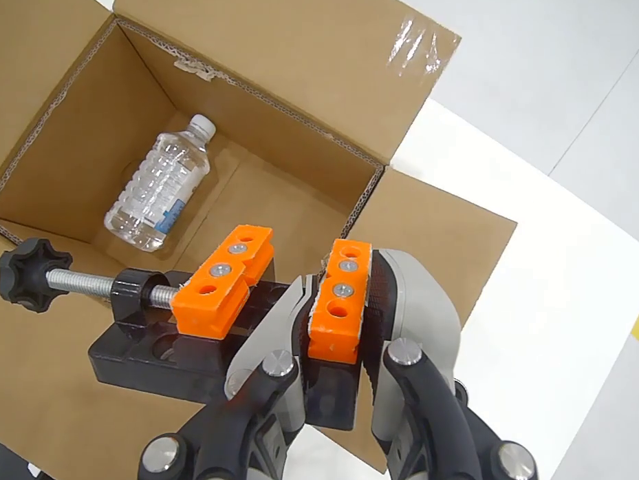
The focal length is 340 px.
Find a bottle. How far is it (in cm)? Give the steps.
Pixel: (145, 212)
Edges: (126, 241), (207, 119)
Apparent span = √((207 - 126)² + (241 - 119)²) = 146 px
Physical span ≈ 18.6 cm
Depth = focal length × physical span / apparent span = 340 × 18.6 / 146 = 43.3 cm
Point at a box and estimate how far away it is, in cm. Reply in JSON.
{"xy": [38, 96], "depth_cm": 30.0}
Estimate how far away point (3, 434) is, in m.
0.244
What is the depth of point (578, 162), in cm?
119.6
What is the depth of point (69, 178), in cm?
36.8
